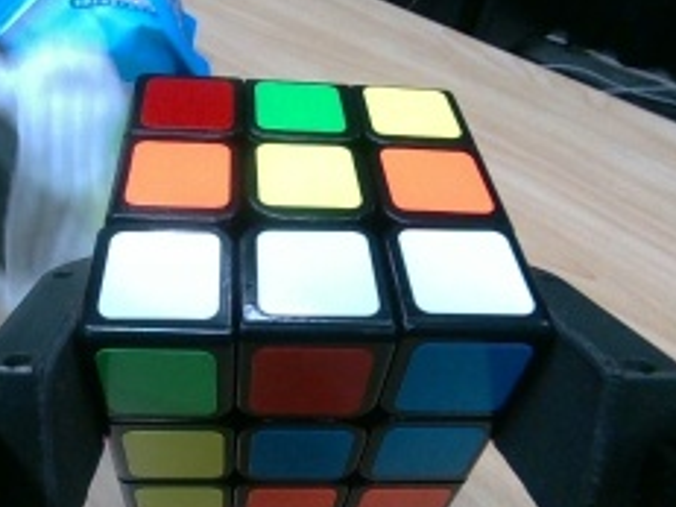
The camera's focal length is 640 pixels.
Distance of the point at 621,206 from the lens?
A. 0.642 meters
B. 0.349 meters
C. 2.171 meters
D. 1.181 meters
B. 0.349 meters
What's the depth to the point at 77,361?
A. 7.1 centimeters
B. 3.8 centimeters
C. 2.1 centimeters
A. 7.1 centimeters
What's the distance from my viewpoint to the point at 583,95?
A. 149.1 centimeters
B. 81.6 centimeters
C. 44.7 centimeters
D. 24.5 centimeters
C. 44.7 centimeters
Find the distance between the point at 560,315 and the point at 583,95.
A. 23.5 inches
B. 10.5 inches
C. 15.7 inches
C. 15.7 inches
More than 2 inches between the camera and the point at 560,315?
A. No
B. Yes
B. Yes
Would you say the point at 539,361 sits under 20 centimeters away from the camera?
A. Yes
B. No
A. Yes
